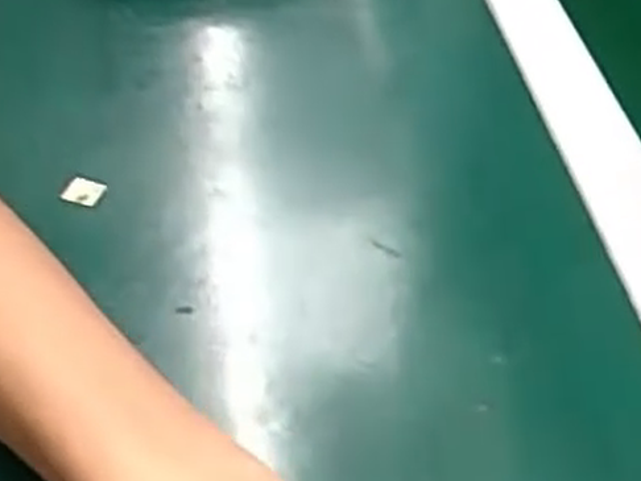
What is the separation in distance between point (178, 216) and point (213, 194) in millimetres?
22

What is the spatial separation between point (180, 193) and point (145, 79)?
0.091 meters

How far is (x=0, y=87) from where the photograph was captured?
537 mm

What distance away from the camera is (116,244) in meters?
0.447

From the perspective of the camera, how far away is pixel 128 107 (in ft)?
1.688

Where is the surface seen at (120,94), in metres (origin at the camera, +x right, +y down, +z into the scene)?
(-0.101, -0.074, 0.519)

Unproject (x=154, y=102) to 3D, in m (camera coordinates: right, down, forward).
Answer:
(-0.084, -0.070, 0.521)

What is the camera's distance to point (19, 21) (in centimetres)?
58.1

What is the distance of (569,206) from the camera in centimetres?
47.4

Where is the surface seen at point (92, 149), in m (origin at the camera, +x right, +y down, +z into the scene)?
(-0.108, -0.043, 0.487)

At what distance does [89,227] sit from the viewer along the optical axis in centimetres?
45.8

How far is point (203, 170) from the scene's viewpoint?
484mm

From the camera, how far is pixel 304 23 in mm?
615

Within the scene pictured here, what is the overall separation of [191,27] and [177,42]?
0.023 meters

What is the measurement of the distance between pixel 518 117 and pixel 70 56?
240mm

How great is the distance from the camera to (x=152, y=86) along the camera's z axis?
1.736 ft
